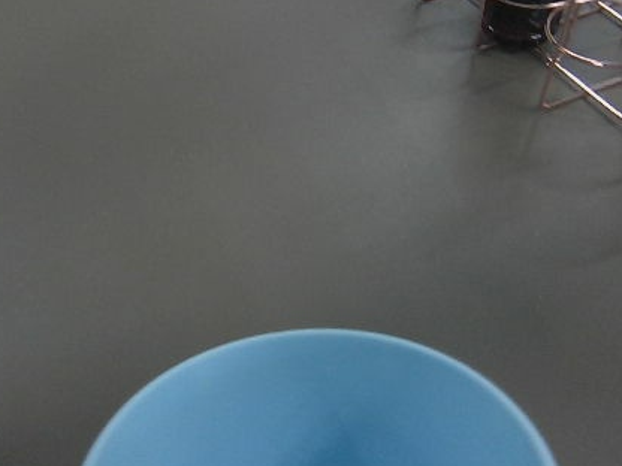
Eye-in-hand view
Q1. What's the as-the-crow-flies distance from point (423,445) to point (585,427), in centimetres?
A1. Around 27.3 cm

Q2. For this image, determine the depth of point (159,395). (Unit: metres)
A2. Around 0.140 m

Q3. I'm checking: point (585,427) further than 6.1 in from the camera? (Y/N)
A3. Y

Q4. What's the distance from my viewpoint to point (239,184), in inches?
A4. Around 20.0 in

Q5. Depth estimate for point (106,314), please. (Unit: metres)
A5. Around 0.437 m

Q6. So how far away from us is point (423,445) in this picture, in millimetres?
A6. Around 150 mm

